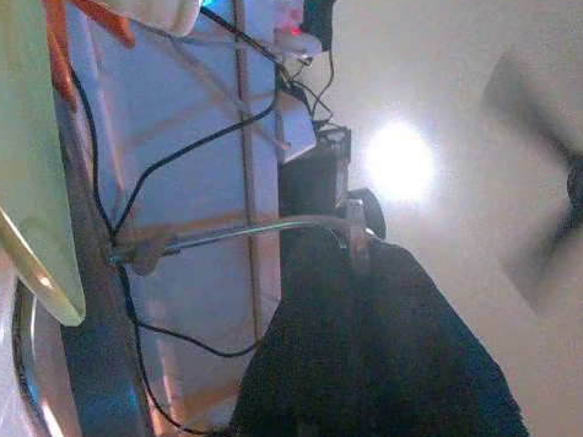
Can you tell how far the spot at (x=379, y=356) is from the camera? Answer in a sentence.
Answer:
It's about 6.7 cm away.
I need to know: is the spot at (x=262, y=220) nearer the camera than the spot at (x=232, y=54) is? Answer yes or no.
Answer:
No.
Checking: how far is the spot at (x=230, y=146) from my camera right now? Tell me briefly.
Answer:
Close to 64.0 cm.
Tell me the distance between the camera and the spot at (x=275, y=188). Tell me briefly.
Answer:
Approximately 67.2 cm.
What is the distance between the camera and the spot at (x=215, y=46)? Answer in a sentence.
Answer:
It's 56.6 cm away.
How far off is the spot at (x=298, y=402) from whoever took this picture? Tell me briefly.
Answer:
6.0 cm, roughly.
